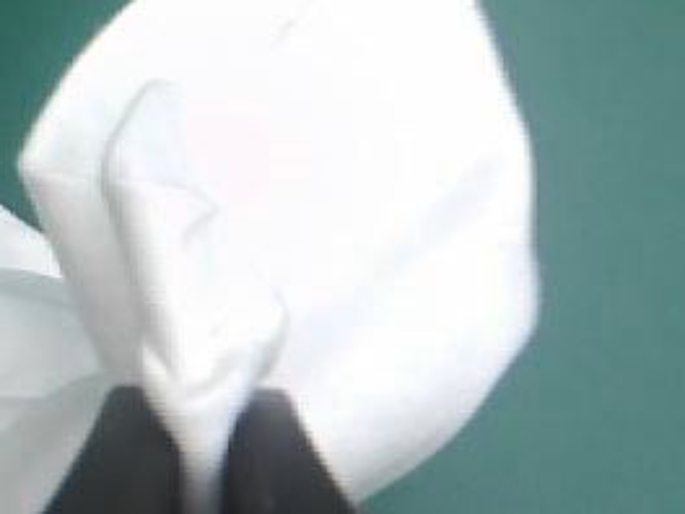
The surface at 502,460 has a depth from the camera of 40.4 centimetres.
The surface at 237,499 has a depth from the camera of 9.8 centimetres.
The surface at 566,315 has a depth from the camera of 41.2 centimetres.
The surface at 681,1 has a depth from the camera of 43.0 centimetres.
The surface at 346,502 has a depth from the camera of 9.8 centimetres.
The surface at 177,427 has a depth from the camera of 10.9 centimetres.
